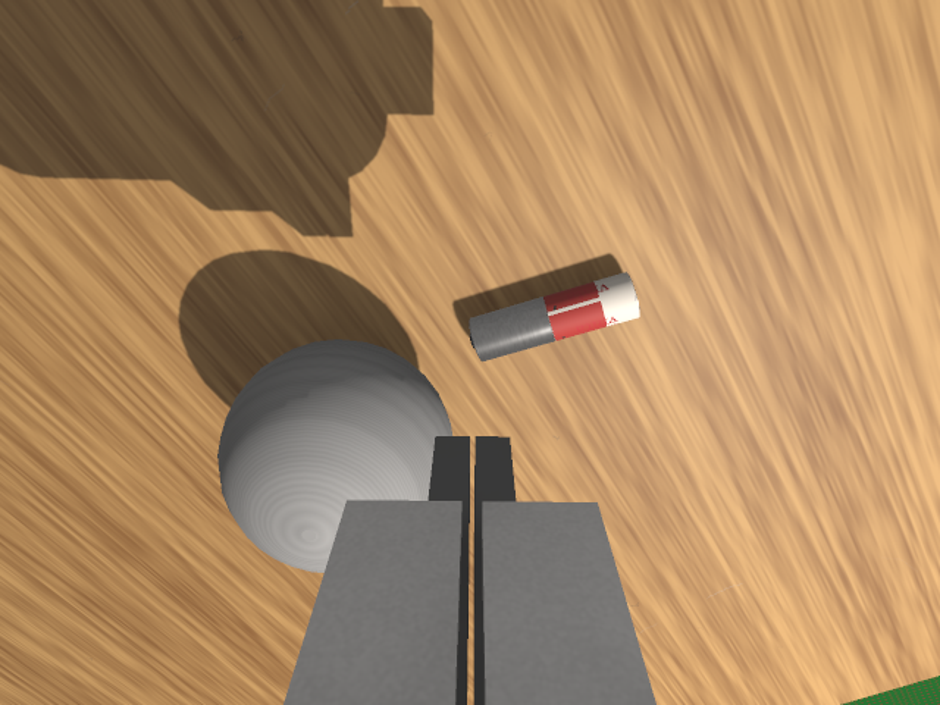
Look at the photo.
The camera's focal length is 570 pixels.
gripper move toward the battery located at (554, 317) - Right: 0.9 inches, up: 0.3 inches and forward: 2.7 inches.
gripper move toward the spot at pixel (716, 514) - Right: 3.7 inches, down: 3.1 inches and forward: 3.3 inches.
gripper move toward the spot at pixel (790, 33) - Right: 3.2 inches, up: 3.2 inches and forward: 3.1 inches.
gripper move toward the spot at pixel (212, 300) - Left: 3.3 inches, up: 0.3 inches and forward: 3.3 inches.
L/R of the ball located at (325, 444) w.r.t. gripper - Left.
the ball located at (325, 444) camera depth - 5.3 inches.
